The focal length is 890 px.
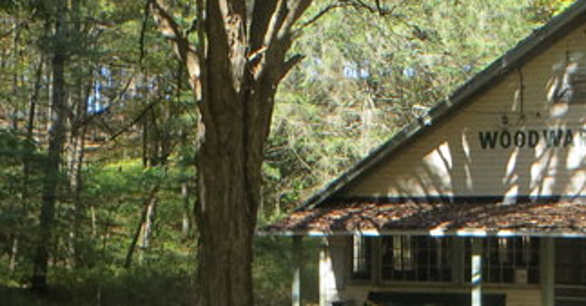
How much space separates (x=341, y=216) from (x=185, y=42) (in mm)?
6434

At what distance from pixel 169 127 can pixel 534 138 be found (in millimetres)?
13661

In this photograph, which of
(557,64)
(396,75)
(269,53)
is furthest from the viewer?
(396,75)

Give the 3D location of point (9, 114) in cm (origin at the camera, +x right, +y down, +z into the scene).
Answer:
(-1118, -151, 3786)

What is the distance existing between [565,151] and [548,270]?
231cm

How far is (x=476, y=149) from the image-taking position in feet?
55.9

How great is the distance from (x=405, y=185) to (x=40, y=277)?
11.5m

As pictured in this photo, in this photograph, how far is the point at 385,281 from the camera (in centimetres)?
1784

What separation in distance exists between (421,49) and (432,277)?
37.6 feet

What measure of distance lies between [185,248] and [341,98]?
8.45 m

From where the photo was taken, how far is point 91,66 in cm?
2654

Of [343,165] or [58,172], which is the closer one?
[58,172]

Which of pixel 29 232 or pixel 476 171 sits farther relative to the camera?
pixel 29 232

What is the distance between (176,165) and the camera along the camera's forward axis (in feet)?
92.3

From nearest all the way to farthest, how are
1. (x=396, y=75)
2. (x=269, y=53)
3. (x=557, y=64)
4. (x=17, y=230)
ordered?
(x=269, y=53) → (x=557, y=64) → (x=17, y=230) → (x=396, y=75)

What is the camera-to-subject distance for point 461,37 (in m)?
27.6

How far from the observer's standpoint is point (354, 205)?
1771 centimetres

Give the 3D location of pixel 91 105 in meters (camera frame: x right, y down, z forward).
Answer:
(-7.43, -1.75, 34.97)

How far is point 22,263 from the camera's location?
26666 mm

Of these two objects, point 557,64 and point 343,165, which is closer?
point 557,64

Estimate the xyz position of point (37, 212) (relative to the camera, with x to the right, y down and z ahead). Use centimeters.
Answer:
(-657, 157, 2447)

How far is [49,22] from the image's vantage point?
71.7 feet

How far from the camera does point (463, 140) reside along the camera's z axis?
56.2ft
